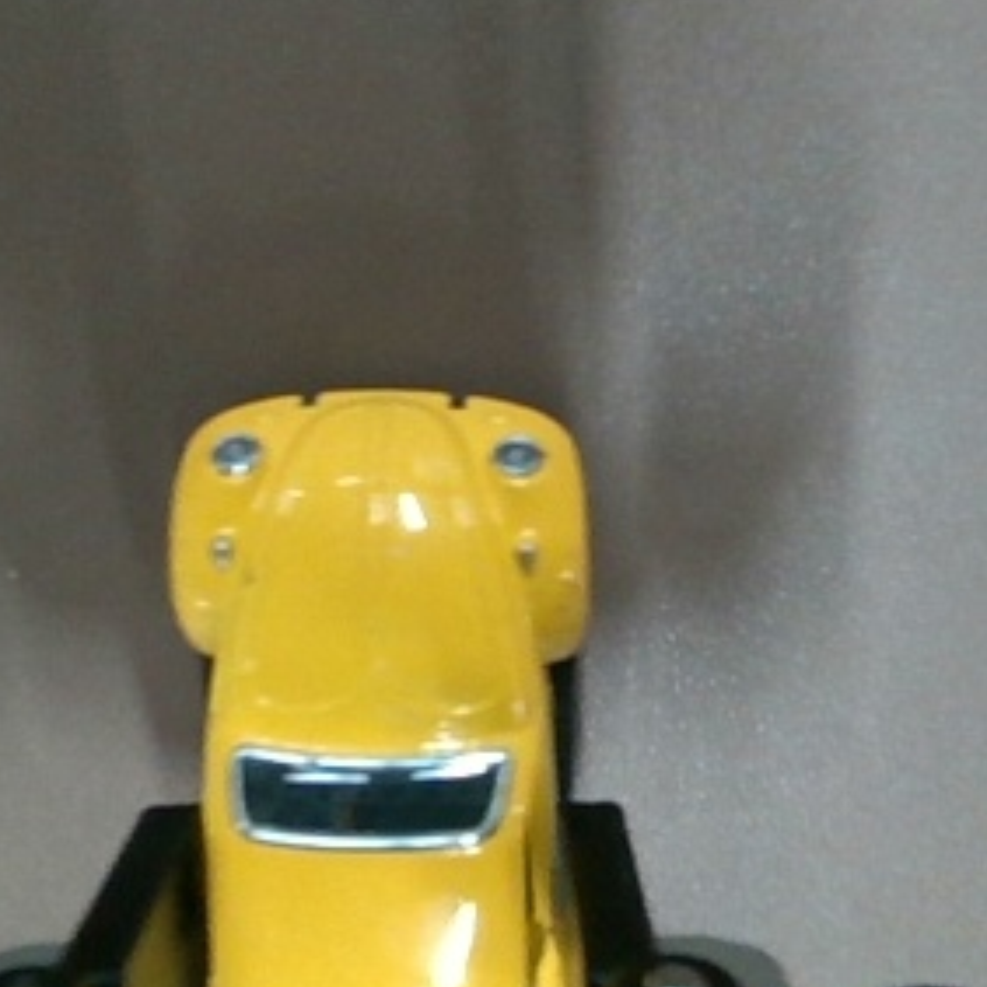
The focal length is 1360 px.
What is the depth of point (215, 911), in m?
0.137
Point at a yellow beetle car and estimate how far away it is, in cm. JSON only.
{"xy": [379, 544], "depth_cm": 13.9}
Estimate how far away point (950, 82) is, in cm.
14.7
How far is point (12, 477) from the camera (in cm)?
15.8
